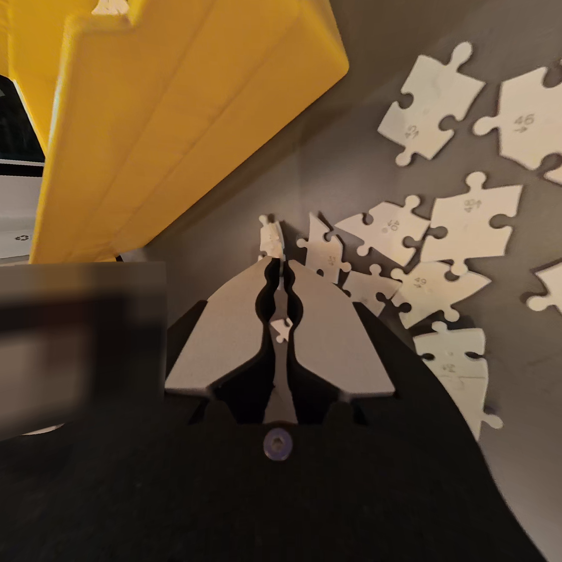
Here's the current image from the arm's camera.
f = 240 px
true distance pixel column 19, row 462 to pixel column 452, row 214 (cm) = 46
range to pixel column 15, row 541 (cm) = 24
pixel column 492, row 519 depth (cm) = 4
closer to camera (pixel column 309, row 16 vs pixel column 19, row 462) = pixel column 309, row 16
